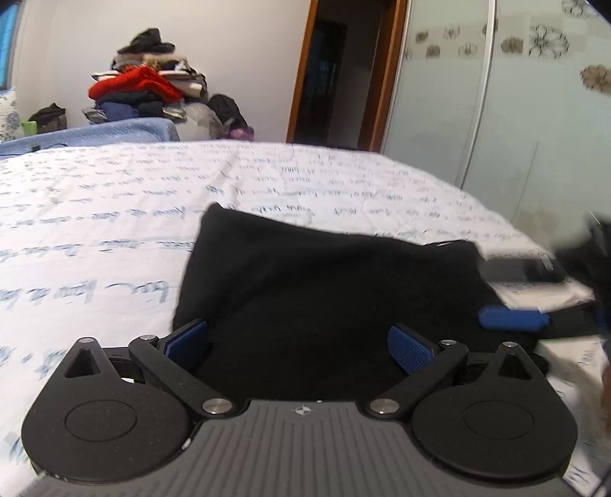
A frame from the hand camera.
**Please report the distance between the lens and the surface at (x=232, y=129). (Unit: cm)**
Around 209.9 cm.

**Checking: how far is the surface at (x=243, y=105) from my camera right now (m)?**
Around 2.264 m.

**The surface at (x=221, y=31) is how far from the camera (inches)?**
Around 72.7 in.

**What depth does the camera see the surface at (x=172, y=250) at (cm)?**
Around 23.4 cm.

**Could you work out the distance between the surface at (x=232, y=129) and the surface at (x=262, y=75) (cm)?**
Around 62.3 cm.

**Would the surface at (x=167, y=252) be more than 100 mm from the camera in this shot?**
Yes.

